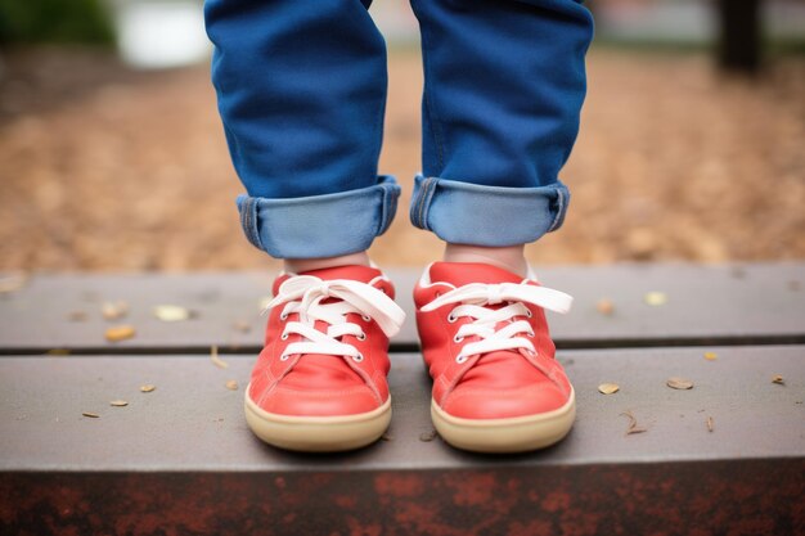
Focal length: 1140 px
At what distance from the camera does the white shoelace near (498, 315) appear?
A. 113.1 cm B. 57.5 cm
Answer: B. 57.5 cm
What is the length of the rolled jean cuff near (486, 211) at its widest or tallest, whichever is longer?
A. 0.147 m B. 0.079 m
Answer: B. 0.079 m
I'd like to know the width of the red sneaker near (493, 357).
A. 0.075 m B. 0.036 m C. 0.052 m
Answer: A. 0.075 m
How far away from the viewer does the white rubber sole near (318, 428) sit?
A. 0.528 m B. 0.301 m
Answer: A. 0.528 m
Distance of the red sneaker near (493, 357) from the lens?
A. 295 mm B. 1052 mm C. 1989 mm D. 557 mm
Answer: D. 557 mm
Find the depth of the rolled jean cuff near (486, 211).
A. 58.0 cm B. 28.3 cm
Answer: A. 58.0 cm
